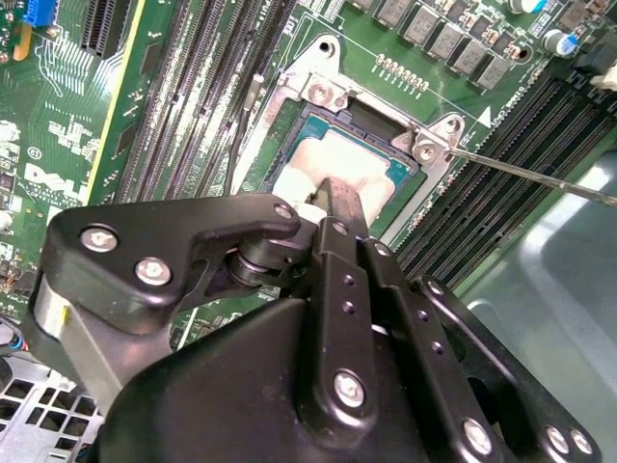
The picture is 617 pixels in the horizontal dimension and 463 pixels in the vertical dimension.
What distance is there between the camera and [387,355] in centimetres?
8.4

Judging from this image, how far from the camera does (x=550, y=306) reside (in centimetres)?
15.2

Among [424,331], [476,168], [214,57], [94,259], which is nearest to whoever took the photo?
[94,259]

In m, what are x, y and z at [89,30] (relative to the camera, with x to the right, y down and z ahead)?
(-0.068, -0.062, 0.118)

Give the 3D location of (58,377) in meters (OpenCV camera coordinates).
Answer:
(-0.161, 0.096, 0.245)

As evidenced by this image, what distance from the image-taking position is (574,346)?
5.42 inches

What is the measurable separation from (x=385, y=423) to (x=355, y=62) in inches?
4.49

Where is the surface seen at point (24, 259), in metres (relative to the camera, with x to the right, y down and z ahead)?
(-0.133, 0.014, 0.178)

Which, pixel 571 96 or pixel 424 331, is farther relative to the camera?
pixel 571 96

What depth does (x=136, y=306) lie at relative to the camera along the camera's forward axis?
64mm

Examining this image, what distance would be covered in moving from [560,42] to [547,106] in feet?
0.08

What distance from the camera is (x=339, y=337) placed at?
0.07 metres

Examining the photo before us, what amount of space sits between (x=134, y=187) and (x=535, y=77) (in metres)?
0.16

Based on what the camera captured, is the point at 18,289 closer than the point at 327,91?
No

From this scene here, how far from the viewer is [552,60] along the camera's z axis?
0.436ft

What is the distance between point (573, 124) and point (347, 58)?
0.09 m

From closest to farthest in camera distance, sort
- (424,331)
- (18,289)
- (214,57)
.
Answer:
(424,331), (214,57), (18,289)

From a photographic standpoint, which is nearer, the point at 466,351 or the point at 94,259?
the point at 94,259

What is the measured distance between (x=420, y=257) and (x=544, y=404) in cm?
9.6

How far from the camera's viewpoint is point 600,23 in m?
0.13

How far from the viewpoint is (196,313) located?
199 millimetres

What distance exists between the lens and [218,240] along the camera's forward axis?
93mm

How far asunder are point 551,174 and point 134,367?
163 mm
